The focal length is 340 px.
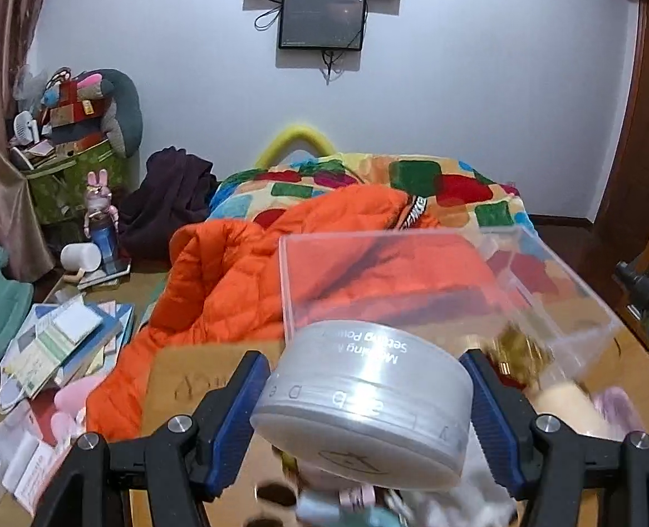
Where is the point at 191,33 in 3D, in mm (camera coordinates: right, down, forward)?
(-699, -1130, 1323)

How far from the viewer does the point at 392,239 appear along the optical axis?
30.4 cm

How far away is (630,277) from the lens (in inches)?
6.44

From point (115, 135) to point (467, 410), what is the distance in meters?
1.82

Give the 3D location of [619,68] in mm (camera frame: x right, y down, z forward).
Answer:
(1983, -1398, 1395)

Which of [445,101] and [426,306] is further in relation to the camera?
[445,101]

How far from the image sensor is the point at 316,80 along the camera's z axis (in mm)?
1535

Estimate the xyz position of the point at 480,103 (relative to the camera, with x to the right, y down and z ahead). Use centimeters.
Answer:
(84.9, -90.7, 162.1)

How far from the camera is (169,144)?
5.319 feet

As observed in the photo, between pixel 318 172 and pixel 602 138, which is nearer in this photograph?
pixel 318 172

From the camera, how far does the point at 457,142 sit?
175.6 centimetres

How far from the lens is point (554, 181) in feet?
6.29

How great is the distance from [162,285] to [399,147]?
4.677 ft

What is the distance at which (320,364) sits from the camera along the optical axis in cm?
8.2

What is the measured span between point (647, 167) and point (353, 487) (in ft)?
8.11

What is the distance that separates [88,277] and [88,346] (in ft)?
1.15

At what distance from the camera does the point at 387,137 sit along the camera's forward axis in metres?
1.72

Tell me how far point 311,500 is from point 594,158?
269.8cm

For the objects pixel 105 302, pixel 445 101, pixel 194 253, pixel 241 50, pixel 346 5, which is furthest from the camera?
pixel 445 101

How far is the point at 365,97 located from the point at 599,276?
1722 mm

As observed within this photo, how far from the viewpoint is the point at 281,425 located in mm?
80

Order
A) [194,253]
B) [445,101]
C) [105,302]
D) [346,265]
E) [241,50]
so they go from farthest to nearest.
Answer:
[445,101] → [241,50] → [105,302] → [194,253] → [346,265]

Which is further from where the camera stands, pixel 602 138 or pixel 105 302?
pixel 602 138
